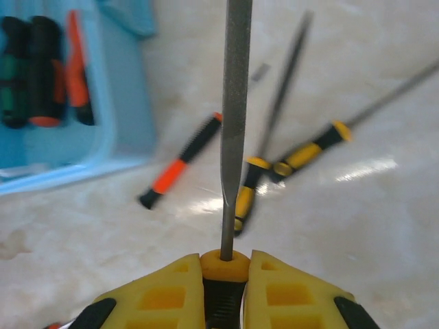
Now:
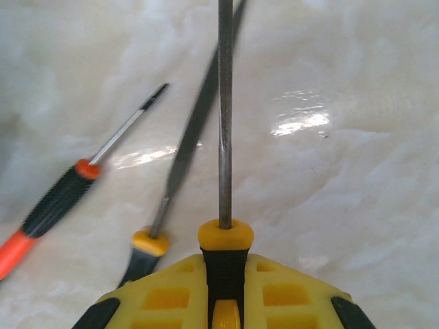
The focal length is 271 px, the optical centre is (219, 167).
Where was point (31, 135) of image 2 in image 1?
[185, 105]
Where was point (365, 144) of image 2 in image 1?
[397, 87]
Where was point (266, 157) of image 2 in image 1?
[330, 103]
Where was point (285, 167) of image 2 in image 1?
[343, 107]
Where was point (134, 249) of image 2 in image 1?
[249, 164]
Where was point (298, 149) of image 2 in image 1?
[351, 95]
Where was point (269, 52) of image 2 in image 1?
[327, 41]
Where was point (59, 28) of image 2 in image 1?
[205, 45]
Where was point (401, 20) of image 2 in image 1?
[409, 12]
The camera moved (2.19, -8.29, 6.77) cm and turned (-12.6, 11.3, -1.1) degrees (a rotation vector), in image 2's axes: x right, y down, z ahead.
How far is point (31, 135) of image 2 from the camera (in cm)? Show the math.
In image 1: (185, 105)
Lens distortion: small
With the camera's turn undone = (185, 105) rotated by (12.6, -11.3, 1.1) degrees = (125, 31)
Disparity in y = 31 - 135 = -104 px
Pixels from centre = 31 - 167 = -136 px
Depth = (focal length × move down - pixels from centre × move ahead) / disparity = (271 × (-8.29) - (-136) × 6.77) / (-104) = (-2246.59 - (-920.72)) / (-104) = -1325.87 / (-104) = 12.7 cm
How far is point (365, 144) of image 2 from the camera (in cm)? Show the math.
In image 1: (397, 87)
Lens distortion: small
With the camera's turn undone = (397, 87) rotated by (12.6, -11.3, 1.1) degrees = (342, 32)
Disparity in y = 32 - 144 = -112 px
Pixels from centre = 32 - 167 = -135 px
Depth = (focal length × move down - pixels from centre × move ahead) / disparity = (271 × (-8.29) - (-135) × 6.77) / (-112) = (-2246.59 - (-913.95)) / (-112) = -1332.64 / (-112) = 11.9 cm
